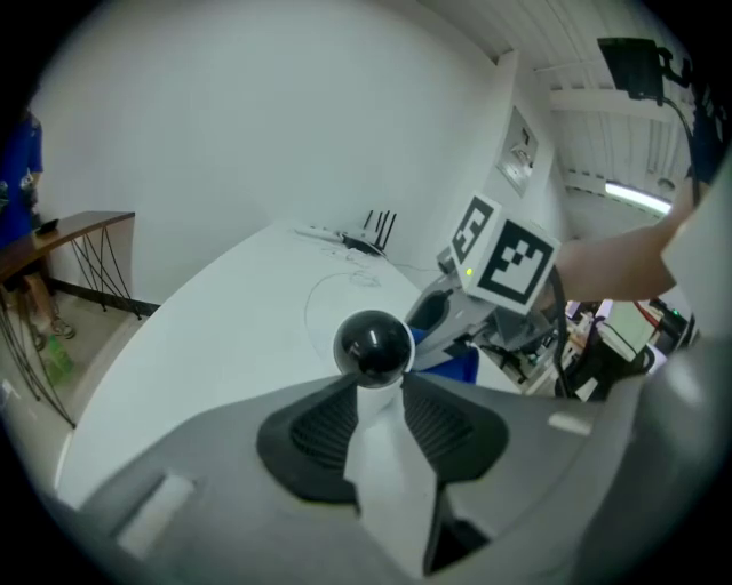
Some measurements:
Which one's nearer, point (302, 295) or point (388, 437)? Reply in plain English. Between point (302, 295) and point (388, 437), the one closer to the camera is point (388, 437).
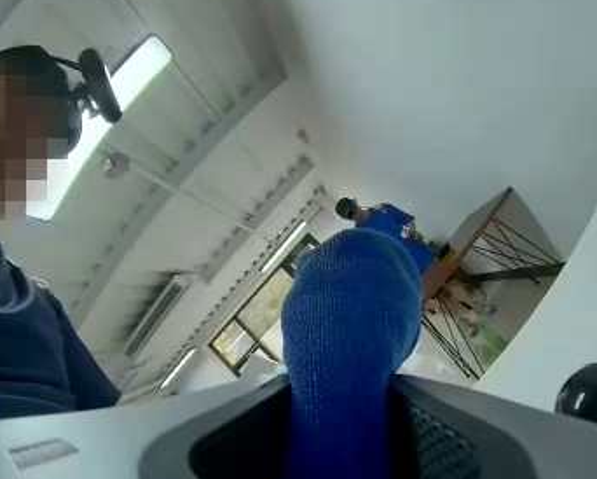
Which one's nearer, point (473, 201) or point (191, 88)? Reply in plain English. Between point (473, 201) and point (191, 88), the one closer to the camera is point (473, 201).
